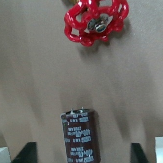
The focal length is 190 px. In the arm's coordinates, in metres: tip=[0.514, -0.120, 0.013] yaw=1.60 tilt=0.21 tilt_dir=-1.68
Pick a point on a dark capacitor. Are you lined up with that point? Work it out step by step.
Dark capacitor: at (79, 138)
Spot straight below the gripper: (83, 155)
Error right in the image ~ 0.000 m
Error up in the image ~ 0.018 m
Image right, in the arm's axes = (cos(yaw), sin(yaw)) = (cos(1.60), sin(1.60)) = (-0.029, 1.000)
Image up, in the arm's axes = (-sin(yaw), cos(yaw)) = (-1.000, -0.029)
Move = error right * image right + error up * image up = 0.000 * (-0.029, 1.000) + 0.018 * (-1.000, -0.029) = (-0.018, -0.001) m
Target = tip + move = (0.514, -0.120) + (-0.018, -0.001) = (0.496, -0.121) m
Length of the move = sqrt((-0.018)**2 + (-0.001)**2) = 0.018 m
Lined up (within 0.02 m)? 0.018 < 0.02, so yes
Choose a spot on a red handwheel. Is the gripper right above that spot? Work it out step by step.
Red handwheel: at (97, 17)
Spot straight below the gripper: (83, 155)
Error right in the image ~ 0.020 m
Error up in the image ~ 0.107 m
Image right, in the arm's axes = (cos(yaw), sin(yaw)) = (cos(1.60), sin(1.60)) = (-0.029, 1.000)
Image up, in the arm's axes = (-sin(yaw), cos(yaw)) = (-1.000, -0.029)
Move = error right * image right + error up * image up = 0.020 * (-0.029, 1.000) + 0.107 * (-1.000, -0.029) = (-0.108, 0.017) m
Target = tip + move = (0.514, -0.120) + (-0.108, 0.017) = (0.406, -0.103) m
Length of the move = sqrt((-0.108)**2 + 0.017**2) = 0.109 m
Lined up (within 0.02 m)? 0.109 >= 0.02, so no
